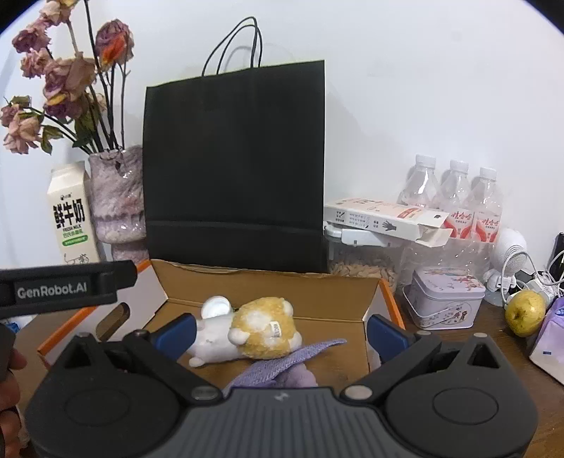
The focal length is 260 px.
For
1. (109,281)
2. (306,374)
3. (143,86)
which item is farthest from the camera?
(143,86)

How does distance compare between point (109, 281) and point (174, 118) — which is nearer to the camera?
point (109, 281)

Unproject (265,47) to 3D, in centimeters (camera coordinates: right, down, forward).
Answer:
(-2.7, -32.8, 32.0)

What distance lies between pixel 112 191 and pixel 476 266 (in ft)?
1.919

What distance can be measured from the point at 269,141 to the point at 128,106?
0.344 meters

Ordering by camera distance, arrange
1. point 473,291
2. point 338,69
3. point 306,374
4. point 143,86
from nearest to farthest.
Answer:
point 306,374 → point 473,291 → point 338,69 → point 143,86

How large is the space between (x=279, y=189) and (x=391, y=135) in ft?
0.684

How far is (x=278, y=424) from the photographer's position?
4.6cm

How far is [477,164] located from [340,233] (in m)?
0.290

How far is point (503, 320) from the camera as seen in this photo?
0.300 m

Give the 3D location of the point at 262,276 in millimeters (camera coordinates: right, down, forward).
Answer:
(-26, 28, 327)

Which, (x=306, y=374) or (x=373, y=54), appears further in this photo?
(x=373, y=54)

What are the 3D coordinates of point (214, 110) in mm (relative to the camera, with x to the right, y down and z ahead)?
(-83, -173, 274)

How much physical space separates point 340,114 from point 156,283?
1.220 ft

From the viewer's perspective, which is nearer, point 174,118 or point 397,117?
point 174,118

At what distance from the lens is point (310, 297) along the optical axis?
327mm

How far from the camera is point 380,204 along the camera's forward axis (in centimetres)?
33.8

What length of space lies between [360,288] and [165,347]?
25.9cm

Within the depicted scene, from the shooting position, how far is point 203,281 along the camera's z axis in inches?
13.58

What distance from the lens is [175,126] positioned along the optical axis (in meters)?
0.288

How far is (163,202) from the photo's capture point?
1.072 feet

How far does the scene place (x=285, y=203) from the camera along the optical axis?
0.297m

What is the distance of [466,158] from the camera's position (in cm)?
33.4
